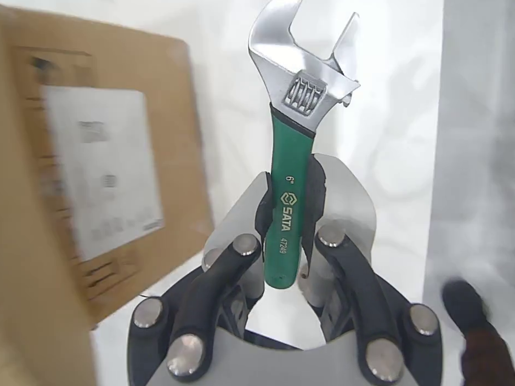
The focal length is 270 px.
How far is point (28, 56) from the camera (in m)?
0.155
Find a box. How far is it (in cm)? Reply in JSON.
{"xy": [56, 55], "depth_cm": 16.9}
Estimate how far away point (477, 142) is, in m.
0.674
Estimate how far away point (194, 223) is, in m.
0.295
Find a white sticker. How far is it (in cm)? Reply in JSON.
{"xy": [100, 127], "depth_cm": 20.0}
